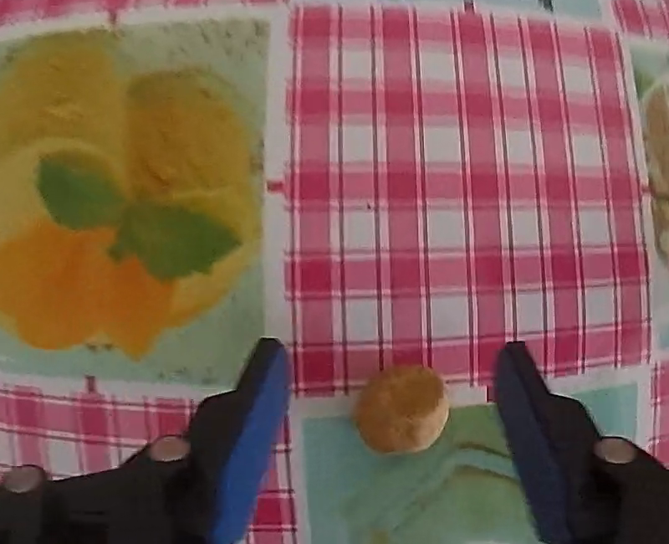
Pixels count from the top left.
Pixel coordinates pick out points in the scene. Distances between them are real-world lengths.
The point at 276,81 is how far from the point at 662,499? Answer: 149 millimeters
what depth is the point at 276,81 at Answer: 154 millimeters
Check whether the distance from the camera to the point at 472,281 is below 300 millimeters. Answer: yes
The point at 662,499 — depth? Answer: 62 millimeters
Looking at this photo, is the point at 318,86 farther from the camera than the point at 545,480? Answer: yes
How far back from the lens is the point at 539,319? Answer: 155 millimeters
